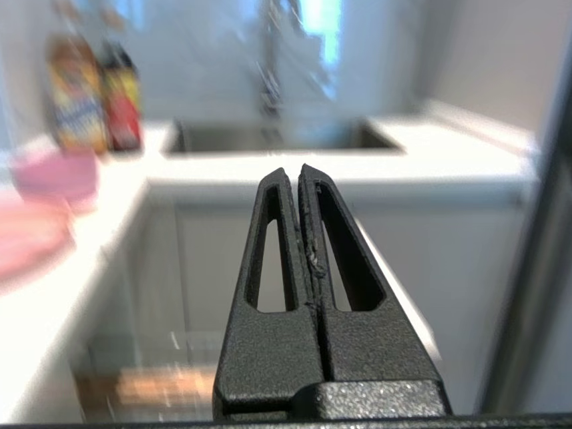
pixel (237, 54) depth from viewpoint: 48 in
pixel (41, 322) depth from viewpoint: 13 in
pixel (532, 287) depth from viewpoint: 35 in
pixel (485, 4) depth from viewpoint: 38 in
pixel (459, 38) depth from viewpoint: 42 in
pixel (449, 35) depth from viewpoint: 44 in
